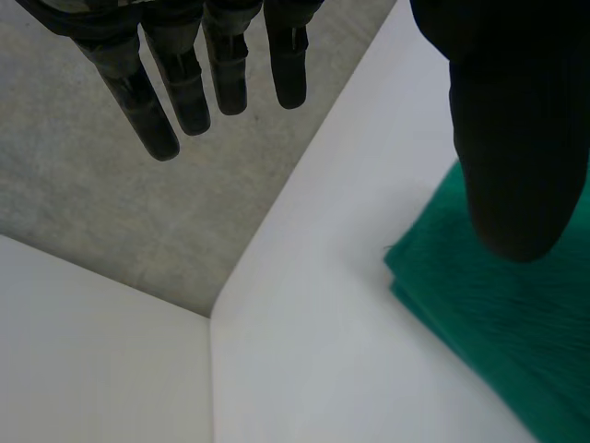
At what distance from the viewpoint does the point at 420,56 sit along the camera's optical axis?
445mm

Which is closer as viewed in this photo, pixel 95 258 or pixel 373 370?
pixel 373 370

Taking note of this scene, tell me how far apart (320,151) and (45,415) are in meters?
0.465

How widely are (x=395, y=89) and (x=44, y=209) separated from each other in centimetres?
55.0

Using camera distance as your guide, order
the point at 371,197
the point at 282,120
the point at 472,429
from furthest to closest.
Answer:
the point at 282,120
the point at 371,197
the point at 472,429

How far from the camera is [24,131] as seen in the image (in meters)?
0.524

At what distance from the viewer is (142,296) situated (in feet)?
2.014

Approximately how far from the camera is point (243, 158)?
61.1cm

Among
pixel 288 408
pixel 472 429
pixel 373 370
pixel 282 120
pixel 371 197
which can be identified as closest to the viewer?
pixel 472 429

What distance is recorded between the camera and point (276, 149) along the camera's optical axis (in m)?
0.619

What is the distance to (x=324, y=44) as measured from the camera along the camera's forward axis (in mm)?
586

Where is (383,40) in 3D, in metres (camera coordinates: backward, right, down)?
(-0.561, 0.137, -0.288)

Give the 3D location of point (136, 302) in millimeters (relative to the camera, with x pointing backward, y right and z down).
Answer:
(-591, -261, 127)

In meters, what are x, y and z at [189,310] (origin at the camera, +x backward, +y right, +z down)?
(-0.672, -0.198, 0.160)

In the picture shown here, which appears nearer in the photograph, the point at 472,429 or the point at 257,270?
the point at 472,429

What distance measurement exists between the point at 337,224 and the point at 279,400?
0.645 feet

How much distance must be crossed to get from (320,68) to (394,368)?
1.647ft

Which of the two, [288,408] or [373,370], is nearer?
[373,370]

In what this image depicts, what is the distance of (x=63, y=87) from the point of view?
0.518 m

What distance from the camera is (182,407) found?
0.437 metres

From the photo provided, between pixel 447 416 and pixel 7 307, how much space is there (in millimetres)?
496

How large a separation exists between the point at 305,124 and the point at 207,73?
17.6 centimetres

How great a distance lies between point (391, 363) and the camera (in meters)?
0.247
